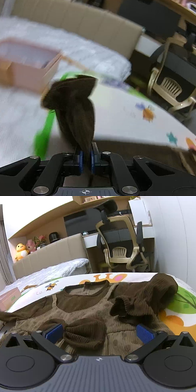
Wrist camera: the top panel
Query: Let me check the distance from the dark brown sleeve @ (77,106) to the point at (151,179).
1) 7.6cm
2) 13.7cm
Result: 1
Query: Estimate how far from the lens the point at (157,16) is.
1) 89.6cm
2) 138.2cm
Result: 2
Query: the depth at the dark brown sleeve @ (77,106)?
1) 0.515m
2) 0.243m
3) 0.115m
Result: 3
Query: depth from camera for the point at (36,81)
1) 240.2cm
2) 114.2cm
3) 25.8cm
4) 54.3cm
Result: 3
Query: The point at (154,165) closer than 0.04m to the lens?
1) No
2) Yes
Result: 1
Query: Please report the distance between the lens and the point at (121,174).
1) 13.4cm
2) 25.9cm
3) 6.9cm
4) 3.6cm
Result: 3
